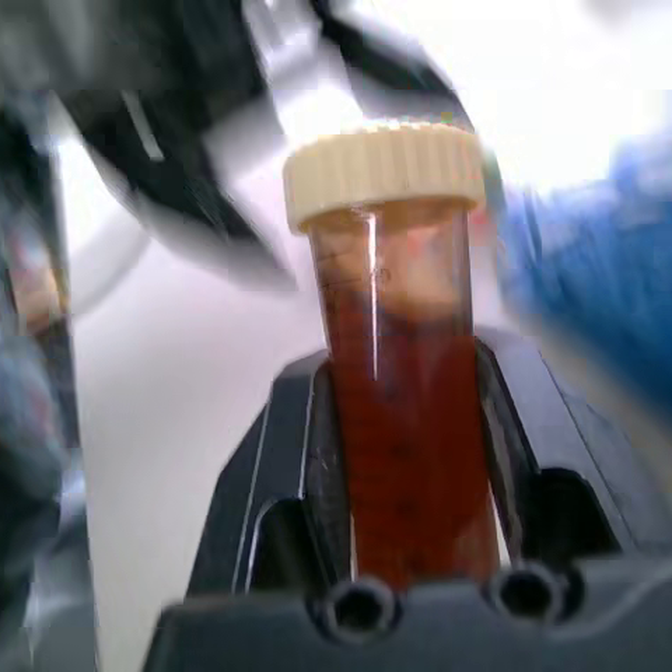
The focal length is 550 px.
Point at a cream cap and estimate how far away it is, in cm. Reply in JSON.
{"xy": [382, 161], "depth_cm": 7.7}
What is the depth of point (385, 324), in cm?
8.0
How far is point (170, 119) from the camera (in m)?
0.151
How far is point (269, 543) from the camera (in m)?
0.060
